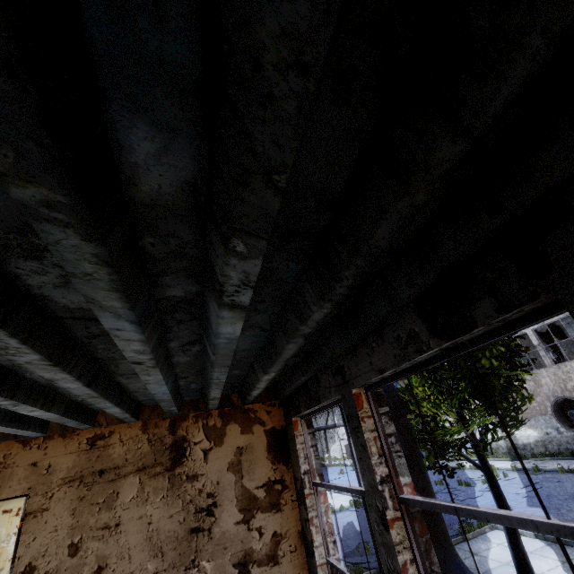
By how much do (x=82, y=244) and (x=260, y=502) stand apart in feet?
14.1

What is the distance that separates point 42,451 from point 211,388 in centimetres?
257

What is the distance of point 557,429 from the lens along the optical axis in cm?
1919

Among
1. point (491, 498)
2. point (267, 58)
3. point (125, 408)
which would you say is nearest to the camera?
point (267, 58)

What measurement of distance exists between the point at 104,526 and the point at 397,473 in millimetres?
3535

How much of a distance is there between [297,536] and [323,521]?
560mm

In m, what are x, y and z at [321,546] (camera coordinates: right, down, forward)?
(0.42, 3.14, 3.47)

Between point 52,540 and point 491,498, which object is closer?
point 52,540

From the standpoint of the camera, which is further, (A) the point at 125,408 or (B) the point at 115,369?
(A) the point at 125,408

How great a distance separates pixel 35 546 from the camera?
125 inches

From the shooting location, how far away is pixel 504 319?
1.31 metres

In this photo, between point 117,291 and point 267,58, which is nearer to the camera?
point 267,58

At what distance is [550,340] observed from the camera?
3325cm

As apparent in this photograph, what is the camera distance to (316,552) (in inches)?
135

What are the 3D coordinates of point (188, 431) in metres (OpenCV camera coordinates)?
(-1.40, 2.07, 4.10)

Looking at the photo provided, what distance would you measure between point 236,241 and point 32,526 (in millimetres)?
4553

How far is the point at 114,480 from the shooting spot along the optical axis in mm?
3635

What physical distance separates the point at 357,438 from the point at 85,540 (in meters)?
3.46

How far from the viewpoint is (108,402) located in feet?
8.87

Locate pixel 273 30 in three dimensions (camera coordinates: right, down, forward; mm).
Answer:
(-25, -455, 508)

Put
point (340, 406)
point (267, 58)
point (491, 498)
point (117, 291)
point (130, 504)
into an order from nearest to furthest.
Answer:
point (267, 58), point (117, 291), point (130, 504), point (340, 406), point (491, 498)

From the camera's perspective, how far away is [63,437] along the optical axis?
3723mm

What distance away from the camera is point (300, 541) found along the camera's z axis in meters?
3.79
